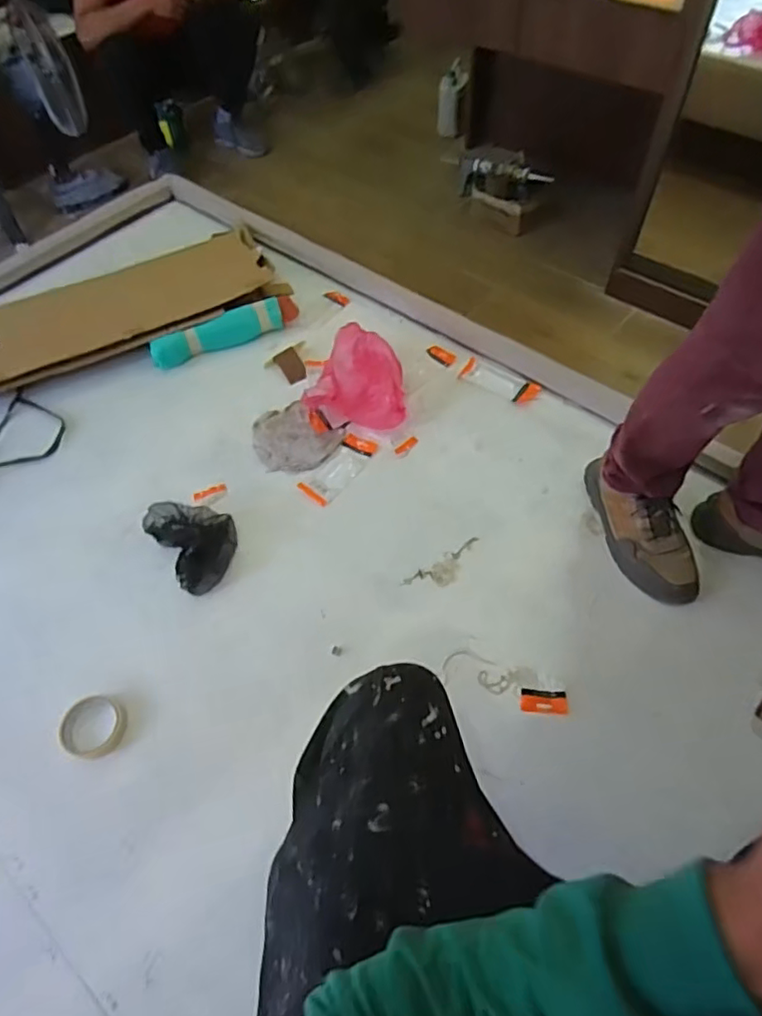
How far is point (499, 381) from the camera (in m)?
1.290
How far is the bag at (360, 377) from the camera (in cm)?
123.6
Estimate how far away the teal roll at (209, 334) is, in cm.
135.4
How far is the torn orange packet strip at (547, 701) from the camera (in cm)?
91.9
